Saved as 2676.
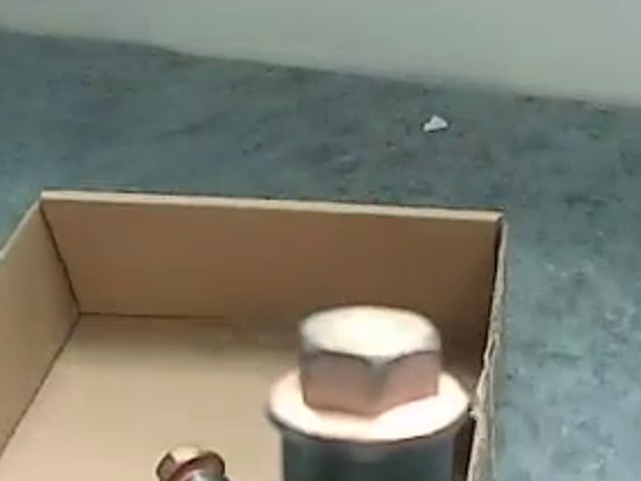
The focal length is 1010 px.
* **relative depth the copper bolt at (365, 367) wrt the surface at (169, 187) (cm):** -32
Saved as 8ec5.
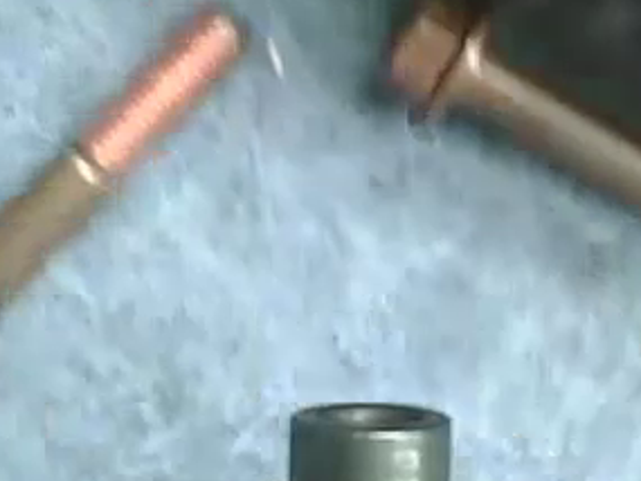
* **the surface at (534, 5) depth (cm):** 14
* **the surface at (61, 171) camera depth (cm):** 15
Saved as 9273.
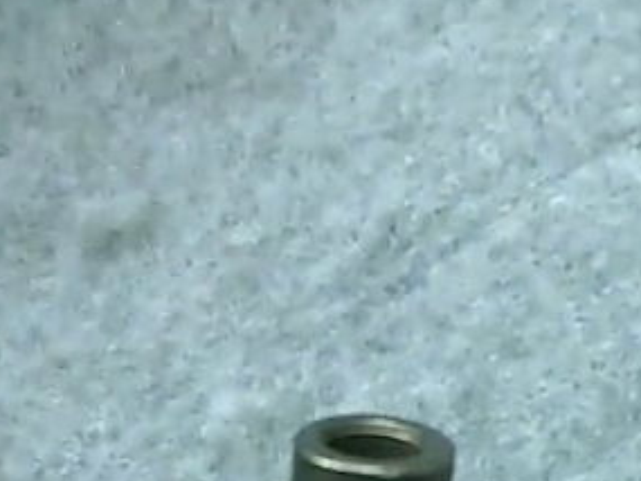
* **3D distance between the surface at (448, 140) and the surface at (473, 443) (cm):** 5
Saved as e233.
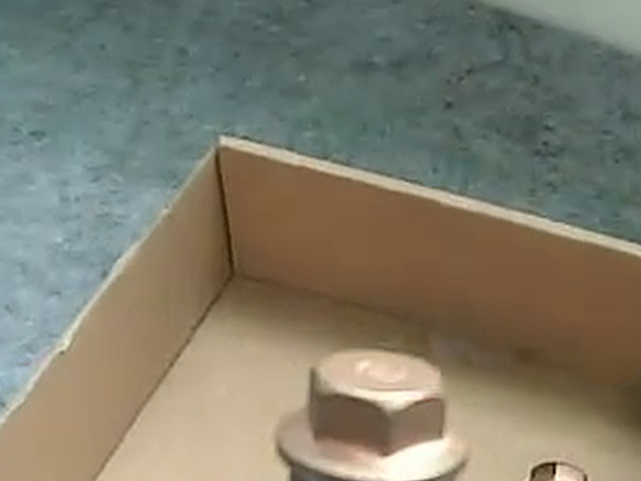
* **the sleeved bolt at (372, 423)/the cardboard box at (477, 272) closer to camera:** sleeved bolt
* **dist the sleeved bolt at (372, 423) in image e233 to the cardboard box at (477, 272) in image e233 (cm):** 17
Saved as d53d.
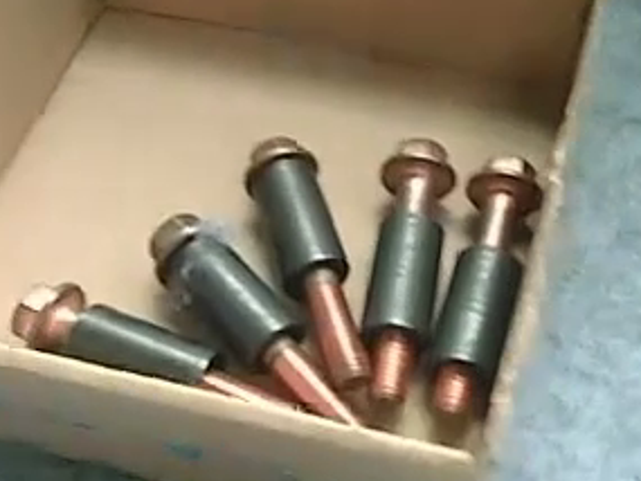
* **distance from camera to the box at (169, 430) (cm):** 21
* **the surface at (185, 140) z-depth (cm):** 30
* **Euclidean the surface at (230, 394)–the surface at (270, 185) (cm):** 6
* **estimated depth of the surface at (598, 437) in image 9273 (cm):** 16
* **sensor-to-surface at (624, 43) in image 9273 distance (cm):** 18
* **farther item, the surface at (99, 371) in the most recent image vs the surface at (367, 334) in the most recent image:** surface at (367, 334) in the most recent image
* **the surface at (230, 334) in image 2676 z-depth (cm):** 35
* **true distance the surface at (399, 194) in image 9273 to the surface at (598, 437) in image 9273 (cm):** 6
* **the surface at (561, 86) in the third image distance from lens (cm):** 18
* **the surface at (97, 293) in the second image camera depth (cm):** 16
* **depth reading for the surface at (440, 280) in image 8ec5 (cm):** 15
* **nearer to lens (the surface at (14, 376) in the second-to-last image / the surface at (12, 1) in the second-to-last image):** surface at (14, 376) in the second-to-last image
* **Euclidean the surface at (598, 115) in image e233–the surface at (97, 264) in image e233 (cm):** 18
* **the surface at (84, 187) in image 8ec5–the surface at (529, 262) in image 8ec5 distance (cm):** 6
